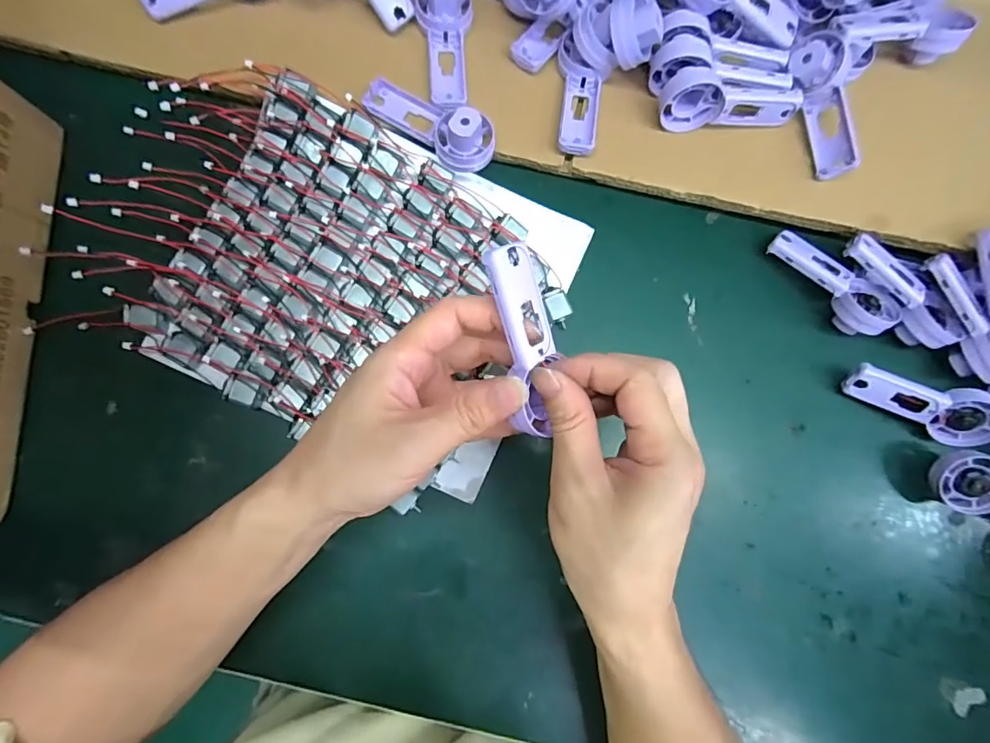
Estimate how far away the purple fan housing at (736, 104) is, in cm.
32.8
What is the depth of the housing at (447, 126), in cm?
32.1
